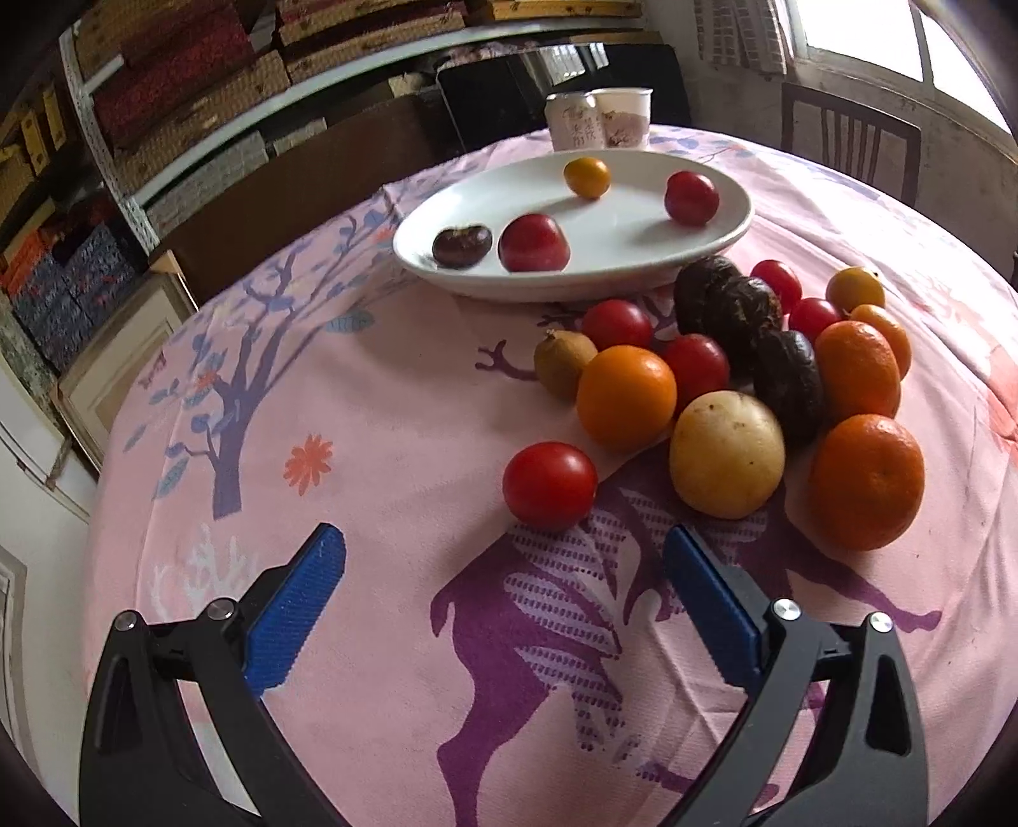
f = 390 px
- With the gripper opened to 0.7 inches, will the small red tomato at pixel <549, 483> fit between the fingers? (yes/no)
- No
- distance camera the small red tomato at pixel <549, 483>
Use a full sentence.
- The small red tomato at pixel <549, 483> lies at roughly 4.6 inches from the camera.
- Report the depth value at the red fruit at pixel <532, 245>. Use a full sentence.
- The camera sees the red fruit at pixel <532, 245> at a depth of 7.5 inches.
